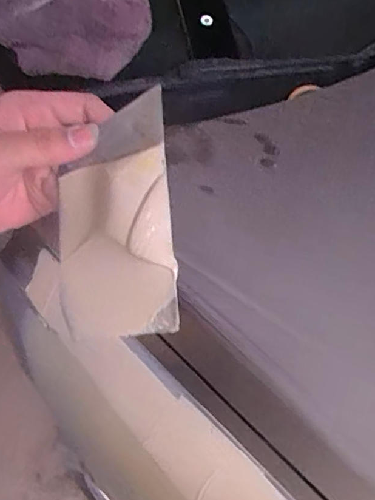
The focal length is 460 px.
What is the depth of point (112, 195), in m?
0.262
